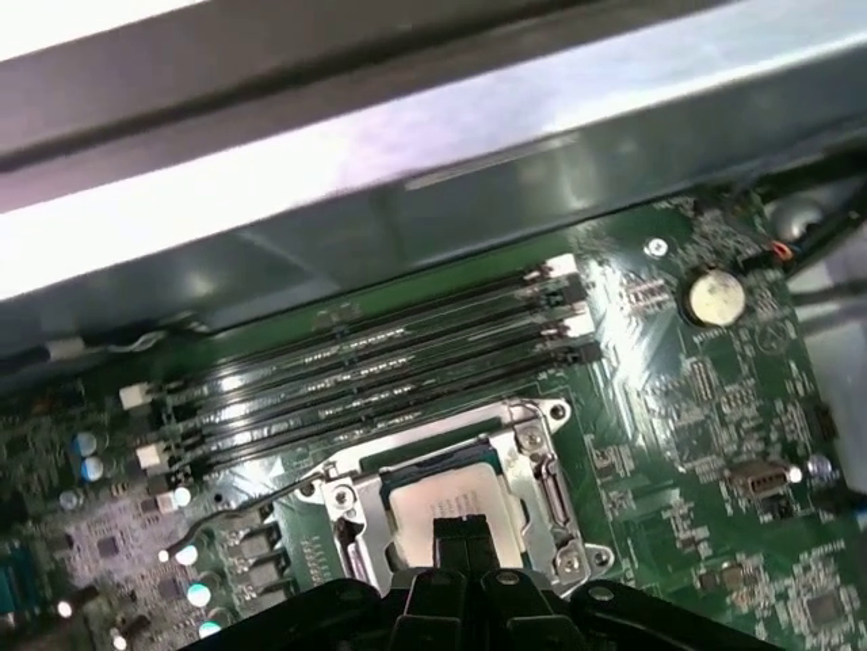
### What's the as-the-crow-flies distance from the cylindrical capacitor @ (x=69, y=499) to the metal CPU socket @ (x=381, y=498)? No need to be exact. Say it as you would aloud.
one hundred twelve millimetres

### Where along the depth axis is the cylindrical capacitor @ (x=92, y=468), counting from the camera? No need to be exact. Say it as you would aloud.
one hundred eighty-three millimetres

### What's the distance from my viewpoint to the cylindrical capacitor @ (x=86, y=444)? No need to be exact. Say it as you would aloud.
one hundred eighty-three millimetres

